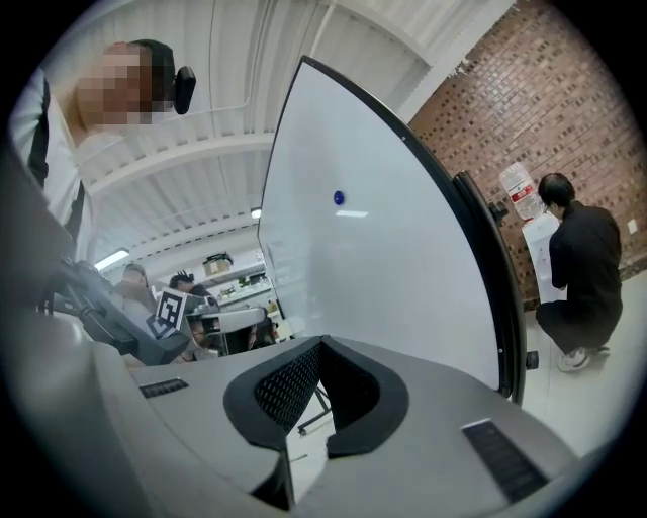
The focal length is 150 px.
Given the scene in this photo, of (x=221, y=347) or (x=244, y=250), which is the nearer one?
(x=221, y=347)

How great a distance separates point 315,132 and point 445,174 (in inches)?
15.49

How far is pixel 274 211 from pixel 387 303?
2.573 feet

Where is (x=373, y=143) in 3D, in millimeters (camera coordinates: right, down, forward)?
(106, -233, 260)

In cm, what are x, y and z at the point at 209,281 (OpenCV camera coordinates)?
(-224.0, 48.8, 264.9)

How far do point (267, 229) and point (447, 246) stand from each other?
3.596 feet

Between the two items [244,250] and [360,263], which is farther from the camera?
[244,250]

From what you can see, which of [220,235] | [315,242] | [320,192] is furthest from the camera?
[220,235]

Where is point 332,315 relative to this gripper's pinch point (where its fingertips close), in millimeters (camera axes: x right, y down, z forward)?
(48, 171, 463)

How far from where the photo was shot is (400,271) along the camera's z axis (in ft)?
0.944

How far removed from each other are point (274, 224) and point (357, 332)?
2.521 ft

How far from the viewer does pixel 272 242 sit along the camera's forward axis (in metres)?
1.048

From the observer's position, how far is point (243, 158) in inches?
77.07

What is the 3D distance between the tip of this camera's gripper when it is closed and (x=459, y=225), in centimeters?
24.7

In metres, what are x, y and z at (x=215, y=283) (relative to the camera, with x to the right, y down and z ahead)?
(-2.180, 0.544, 2.766)

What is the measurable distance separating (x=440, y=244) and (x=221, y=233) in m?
4.234

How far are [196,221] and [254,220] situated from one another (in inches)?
51.17

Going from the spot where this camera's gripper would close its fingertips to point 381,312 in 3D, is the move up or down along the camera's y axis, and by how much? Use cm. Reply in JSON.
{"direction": "down", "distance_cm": 8.2}

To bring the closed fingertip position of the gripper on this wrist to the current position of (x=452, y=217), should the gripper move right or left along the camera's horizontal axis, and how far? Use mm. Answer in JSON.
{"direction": "right", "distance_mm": 206}

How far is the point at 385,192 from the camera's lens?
0.897 feet

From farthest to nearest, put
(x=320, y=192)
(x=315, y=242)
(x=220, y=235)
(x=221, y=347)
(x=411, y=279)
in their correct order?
(x=220, y=235) → (x=315, y=242) → (x=320, y=192) → (x=411, y=279) → (x=221, y=347)

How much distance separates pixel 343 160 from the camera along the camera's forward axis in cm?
33.9

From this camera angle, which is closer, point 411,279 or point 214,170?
point 411,279

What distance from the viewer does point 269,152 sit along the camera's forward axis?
206.3cm

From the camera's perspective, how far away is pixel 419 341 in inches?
10.68

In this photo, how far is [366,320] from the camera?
1.332 feet

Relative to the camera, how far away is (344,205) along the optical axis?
1.245 feet
